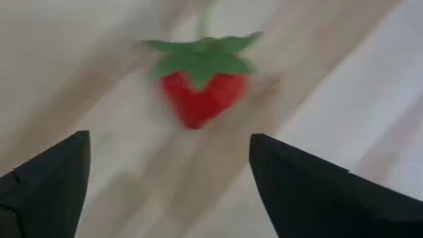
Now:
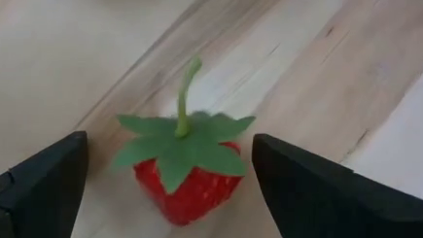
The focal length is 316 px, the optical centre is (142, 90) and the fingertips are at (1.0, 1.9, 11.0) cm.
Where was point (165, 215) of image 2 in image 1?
[180, 118]
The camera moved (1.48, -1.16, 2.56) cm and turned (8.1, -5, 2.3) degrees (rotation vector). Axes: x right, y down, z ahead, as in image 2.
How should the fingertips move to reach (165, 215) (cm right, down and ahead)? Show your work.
Match in image 1: (180, 118)
Lens distortion: small
Without the rotation = (180, 118) rotated by (-8.1, 5, -2.3) degrees = (212, 162)
Parallax in y = 162 - 215 = -53 px
Pixels from centre = 162 - 90 = 72 px
Depth = (focal length · move down - pixels from centre · move ahead) / parallax = (316 · (-1.16) - 72 · 2.56) / (-53) = (-366.56 - 184.32) / (-53) = -550.88 / (-53) = 10.4 cm
Right of the camera = (x - centre x) · depth / focal length = (165 - 142) · 10.4 / 316 = 0.8 cm
Down from the camera = (y - centre y) · depth / focal length = (215 - 90) · 10.4 / 316 = 4.1 cm
From the fingertips = (right, down, depth) - fingertips = (0.8, 4.1, 10.4) - (1.0, 1.9, 11.0) = (-0.2, 2.2, -0.6) cm
Would closing now pinch that exact spot? no
